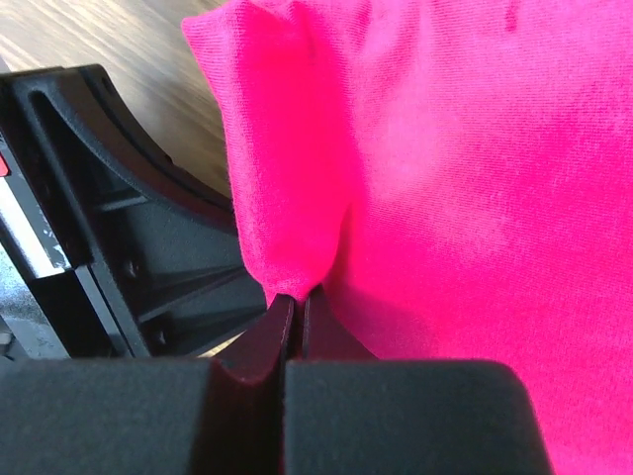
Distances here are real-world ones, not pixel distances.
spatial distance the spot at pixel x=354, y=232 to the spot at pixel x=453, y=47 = 2.8 in
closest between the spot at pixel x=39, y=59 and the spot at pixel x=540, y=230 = the spot at pixel x=540, y=230
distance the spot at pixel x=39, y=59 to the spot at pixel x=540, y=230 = 8.9 in
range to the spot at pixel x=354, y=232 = 5.9 in
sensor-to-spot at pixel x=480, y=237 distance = 5.3 in
